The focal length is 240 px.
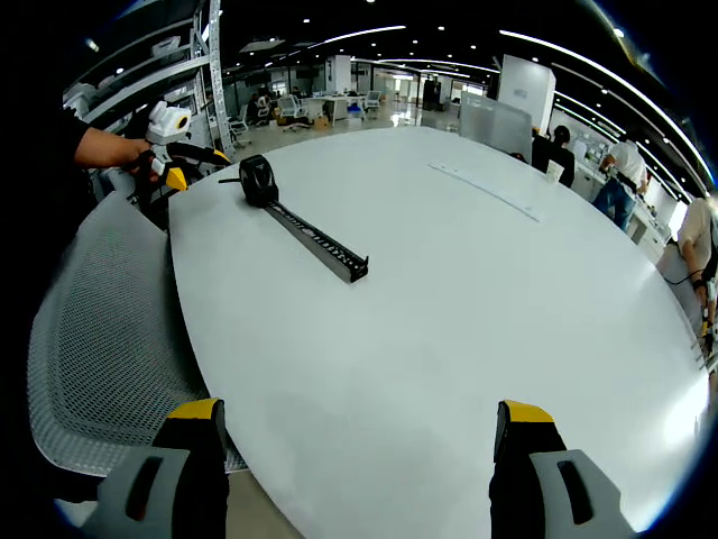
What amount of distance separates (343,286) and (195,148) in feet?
1.257

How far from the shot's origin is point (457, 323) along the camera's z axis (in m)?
0.213

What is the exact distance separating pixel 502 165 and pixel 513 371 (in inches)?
24.13

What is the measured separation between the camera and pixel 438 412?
160mm

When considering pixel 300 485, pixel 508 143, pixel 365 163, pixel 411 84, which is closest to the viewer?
pixel 300 485

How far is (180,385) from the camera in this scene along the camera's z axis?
0.171 m

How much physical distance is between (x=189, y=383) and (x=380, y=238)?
278mm

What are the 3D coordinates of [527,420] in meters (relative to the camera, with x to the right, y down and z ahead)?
(0.070, 0.056, 0.069)

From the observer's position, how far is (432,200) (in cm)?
36.1

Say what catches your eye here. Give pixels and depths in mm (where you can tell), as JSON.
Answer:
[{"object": "tape measure", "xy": [258, 179], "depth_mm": 342}, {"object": "grey mesh chair", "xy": [101, 348]}]

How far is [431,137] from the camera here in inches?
26.05

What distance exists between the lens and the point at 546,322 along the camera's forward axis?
0.207 m

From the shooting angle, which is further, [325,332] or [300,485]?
[325,332]

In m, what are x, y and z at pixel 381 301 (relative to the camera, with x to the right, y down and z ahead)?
(0.021, 0.016, 0.231)

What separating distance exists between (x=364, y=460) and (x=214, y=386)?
0.460 ft

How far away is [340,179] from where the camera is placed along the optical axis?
41.0cm

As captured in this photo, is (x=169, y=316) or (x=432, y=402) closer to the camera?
(x=432, y=402)

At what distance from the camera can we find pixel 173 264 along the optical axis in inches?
11.13
